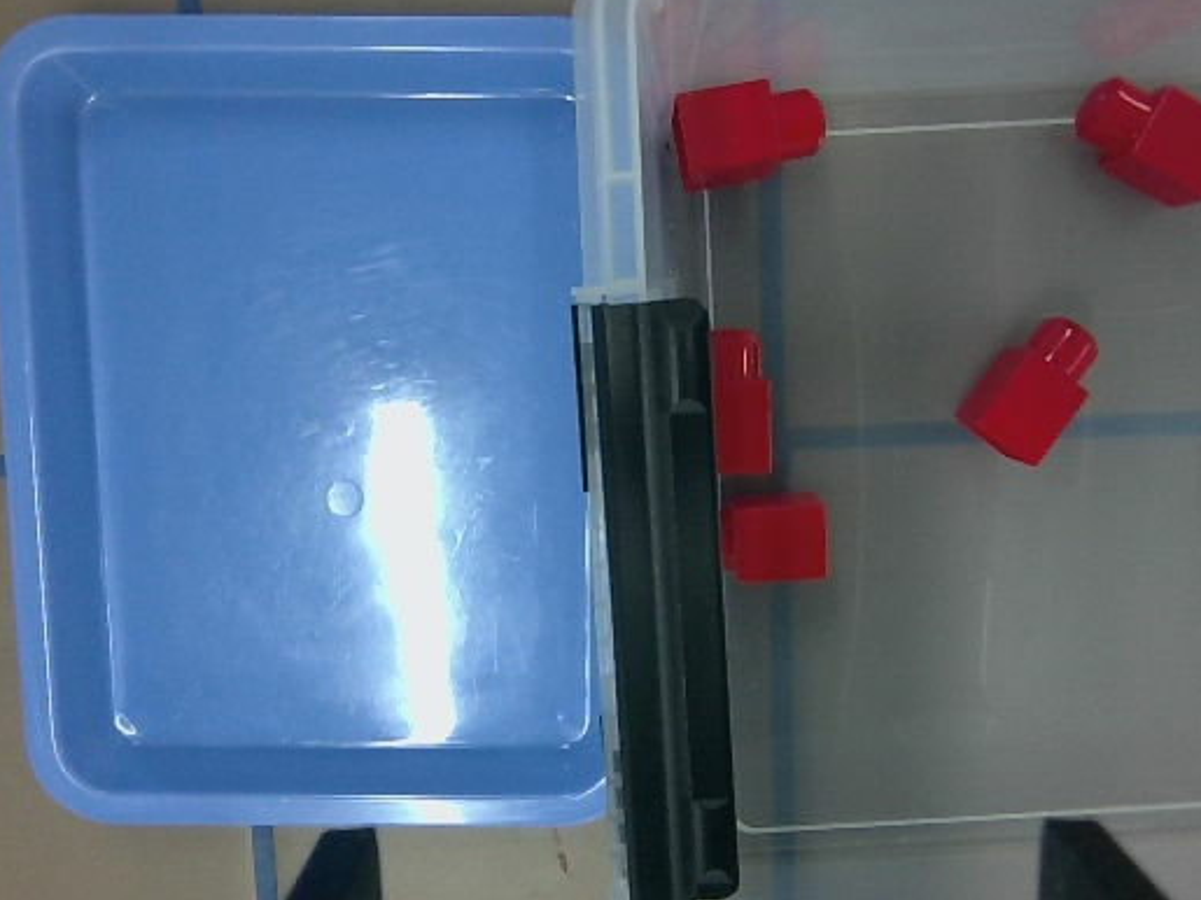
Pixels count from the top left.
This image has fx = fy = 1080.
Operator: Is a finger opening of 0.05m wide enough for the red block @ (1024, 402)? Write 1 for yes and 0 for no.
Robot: 1
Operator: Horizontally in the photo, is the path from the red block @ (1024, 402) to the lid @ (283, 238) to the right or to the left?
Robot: left
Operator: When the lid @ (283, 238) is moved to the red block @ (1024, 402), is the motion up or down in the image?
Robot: down
